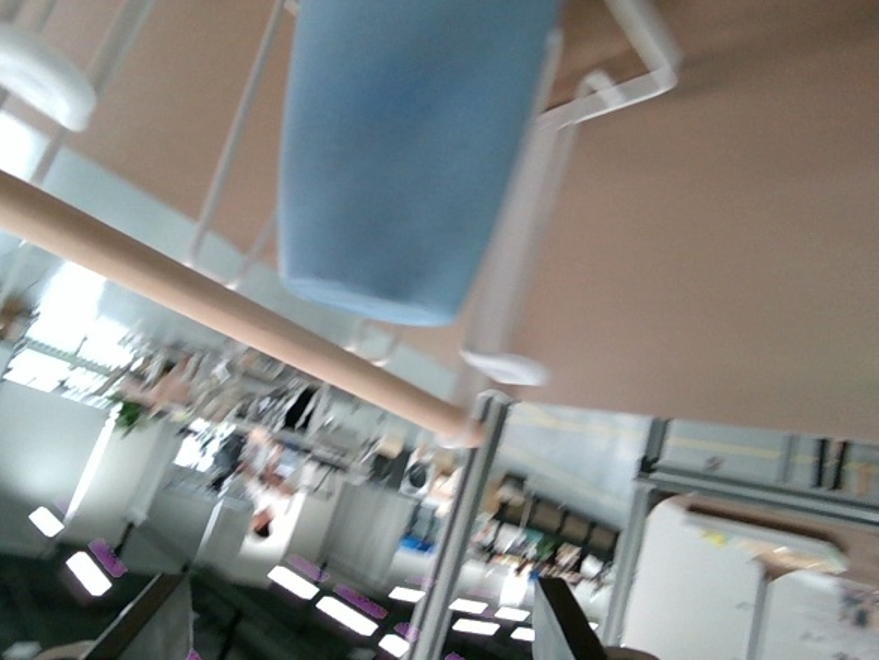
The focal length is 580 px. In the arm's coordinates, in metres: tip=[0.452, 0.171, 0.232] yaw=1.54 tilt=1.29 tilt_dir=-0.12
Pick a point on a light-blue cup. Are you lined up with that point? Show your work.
Light-blue cup: at (407, 149)
Spot straight below the gripper: above the picture
Offset right in the picture ≈ -0.025 m
Offset up in the picture ≈ 0.032 m (measured in the arm's xy plane; from this camera angle, the point appears below the landing spot)
Picture right, in the arm's axes = (cos(yaw), sin(yaw)) = (cos(1.54), sin(1.54)) = (0.031, 1.000)
Picture up, in the arm's axes = (-sin(yaw), cos(yaw)) = (-1.000, 0.031)
Move = offset right * picture right + offset up * picture up = -0.025 * (0.031, 1.000) + 0.032 * (-1.000, 0.031) = (-0.033, -0.024) m
Target = tip + move = (0.452, 0.171) + (-0.033, -0.024) = (0.419, 0.147) m
Distance to move = sqrt((-0.033)^2 + (-0.024)^2) = 0.041 m
Lined up (within 0.02 m)? 0.041 >= 0.02, so no
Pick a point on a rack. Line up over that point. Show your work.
Rack: at (652, 44)
Spot straight below the gripper: above the picture
Offset right in the picture ≈ 0.044 m
Offset up in the picture ≈ -0.029 m
Picture right, in the arm's axes = (cos(yaw), sin(yaw)) = (cos(1.54), sin(1.54)) = (0.031, 1.000)
Picture up, in the arm's axes = (-sin(yaw), cos(yaw)) = (-1.000, 0.031)
Move = offset right * picture right + offset up * picture up = 0.044 * (0.031, 1.000) + (-0.029) * (-1.000, 0.031) = (0.030, 0.043) m
Target = tip + move = (0.452, 0.171) + (0.030, 0.043) = (0.482, 0.214) m
Distance to move = sqrt(0.030^2 + 0.043^2) = 0.052 m
Already lined up (within 0.02 m)? 0.052 >= 0.02, so no
